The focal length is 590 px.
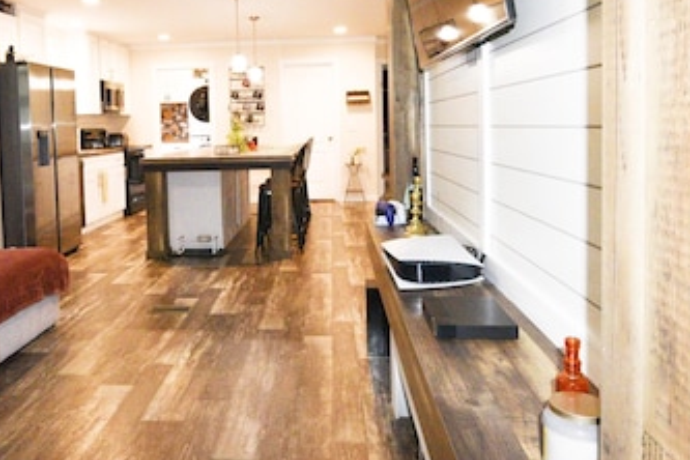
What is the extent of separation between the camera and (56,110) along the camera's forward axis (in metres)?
5.43

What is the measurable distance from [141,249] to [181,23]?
3103mm

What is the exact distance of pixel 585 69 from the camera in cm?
126

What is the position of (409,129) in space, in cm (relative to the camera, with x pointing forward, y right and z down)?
(339, 35, -58)

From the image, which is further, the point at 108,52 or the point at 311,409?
the point at 108,52

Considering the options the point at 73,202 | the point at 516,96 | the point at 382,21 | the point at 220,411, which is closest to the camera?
the point at 516,96

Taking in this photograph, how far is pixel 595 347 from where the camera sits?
1.30 meters

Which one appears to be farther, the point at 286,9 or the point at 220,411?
the point at 286,9

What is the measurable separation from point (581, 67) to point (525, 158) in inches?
16.6

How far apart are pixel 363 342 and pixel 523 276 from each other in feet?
6.09

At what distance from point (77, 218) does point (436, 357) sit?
5383 millimetres

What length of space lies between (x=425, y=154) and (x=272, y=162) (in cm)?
221

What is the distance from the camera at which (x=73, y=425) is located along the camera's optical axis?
2472 millimetres

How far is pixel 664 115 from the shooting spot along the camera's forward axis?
656 millimetres

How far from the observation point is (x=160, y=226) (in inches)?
210

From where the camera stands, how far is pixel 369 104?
907 centimetres

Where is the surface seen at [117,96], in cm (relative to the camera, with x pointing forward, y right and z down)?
(799, -332, -193)

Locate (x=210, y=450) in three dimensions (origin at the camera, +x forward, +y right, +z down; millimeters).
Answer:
(2343, -533, 833)

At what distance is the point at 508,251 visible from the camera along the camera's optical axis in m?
1.88

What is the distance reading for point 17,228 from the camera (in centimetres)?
501

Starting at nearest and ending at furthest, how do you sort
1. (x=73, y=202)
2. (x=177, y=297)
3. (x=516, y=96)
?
(x=516, y=96), (x=177, y=297), (x=73, y=202)

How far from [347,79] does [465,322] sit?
309 inches

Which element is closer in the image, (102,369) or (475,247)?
(475,247)
